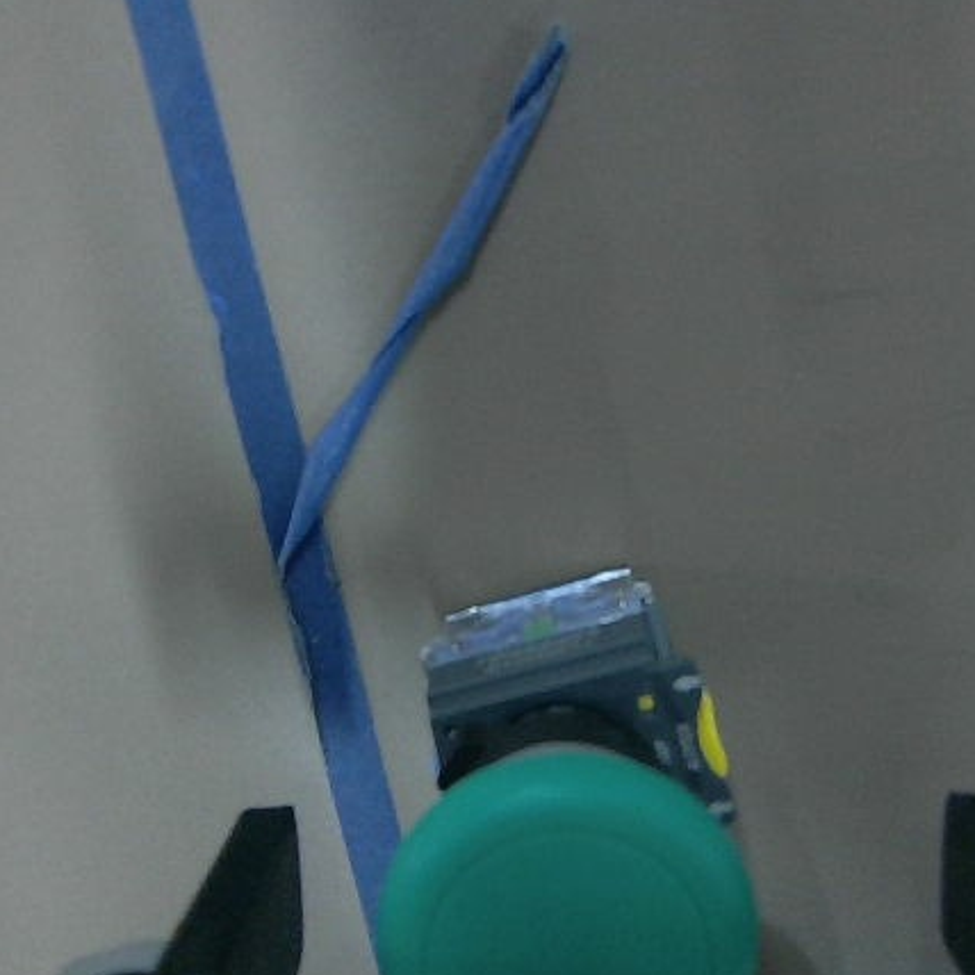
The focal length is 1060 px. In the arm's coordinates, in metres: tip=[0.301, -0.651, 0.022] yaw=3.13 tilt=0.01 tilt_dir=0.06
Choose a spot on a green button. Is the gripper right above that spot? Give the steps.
Green button: pixel (561, 869)
Where the gripper would land: (604, 763)
Gap right in the image ≈ -0.008 m
Gap up in the image ≈ 0.023 m, after correcting for the viewing angle (in raw pixels, the point is below the landing spot)
Image right, in the arm's axes = (cos(yaw), sin(yaw)) = (cos(3.13), sin(3.13)) = (-1.000, 0.012)
Image up, in the arm's axes = (-sin(yaw), cos(yaw)) = (-0.012, -1.000)
Move = gap right × image right + gap up × image up = -0.008 × (-1.000, 0.012) + 0.023 × (-0.012, -1.000) = (0.008, -0.023) m
Goal = tip + move = (0.301, -0.651) + (0.008, -0.023) = (0.309, -0.674) m
Length of the move = √(0.008² + (-0.023)²) = 0.024 m
Lined up (within 0.02 m)? 0.024 ≥ 0.02, so no
